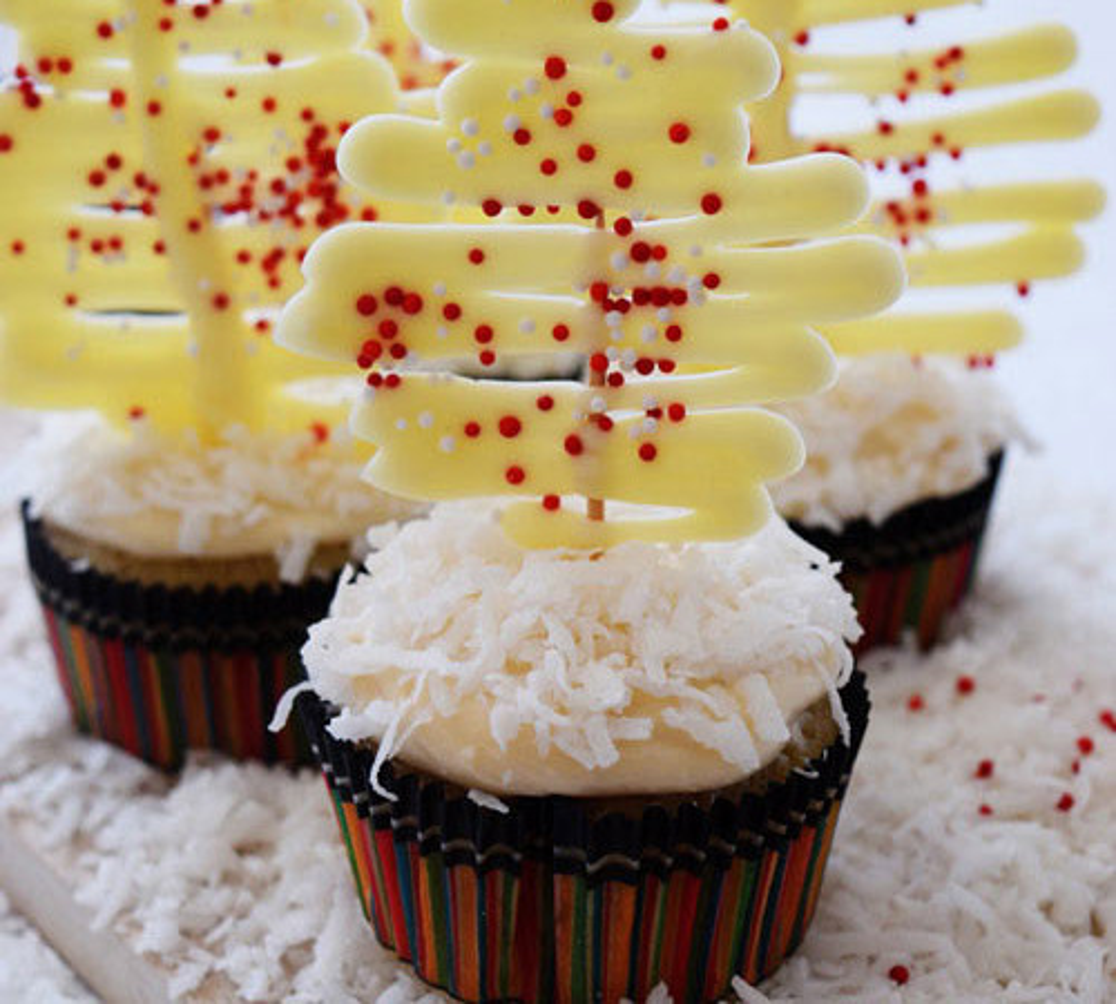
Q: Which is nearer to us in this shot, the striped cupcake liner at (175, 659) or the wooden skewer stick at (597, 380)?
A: the wooden skewer stick
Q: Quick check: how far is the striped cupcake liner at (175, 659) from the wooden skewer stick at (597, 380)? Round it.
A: 10 cm
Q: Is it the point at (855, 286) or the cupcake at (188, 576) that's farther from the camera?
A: the cupcake at (188, 576)
